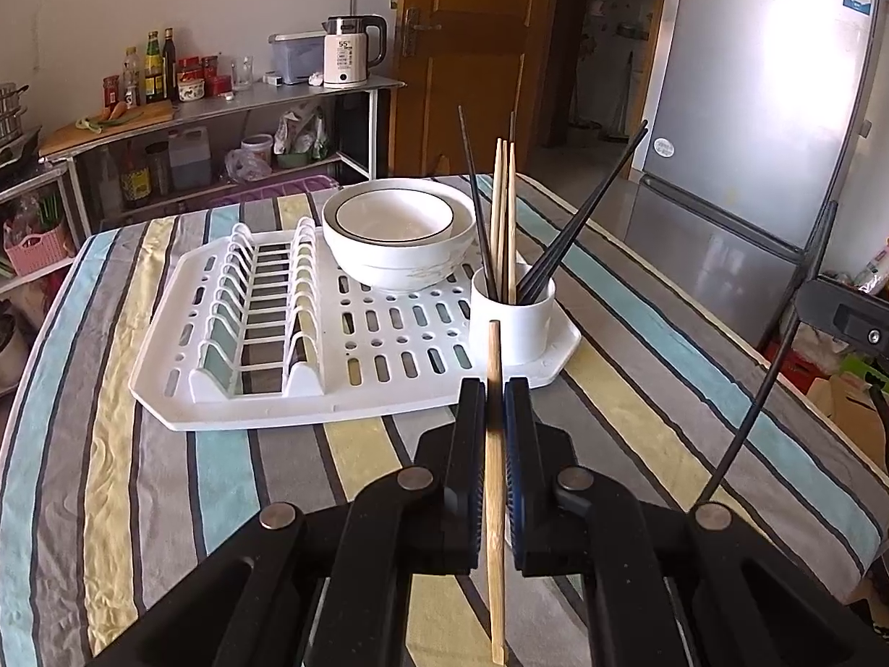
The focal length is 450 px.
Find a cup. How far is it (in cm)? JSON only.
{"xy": [524, 325], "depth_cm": 34.4}
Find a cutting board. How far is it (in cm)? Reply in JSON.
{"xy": [147, 113], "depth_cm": 91.6}
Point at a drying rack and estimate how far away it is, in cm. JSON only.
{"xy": [259, 336], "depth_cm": 35.8}
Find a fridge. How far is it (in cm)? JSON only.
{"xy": [757, 116], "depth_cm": 84.0}
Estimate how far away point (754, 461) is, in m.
0.305
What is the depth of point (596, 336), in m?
0.427
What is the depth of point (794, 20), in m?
0.685
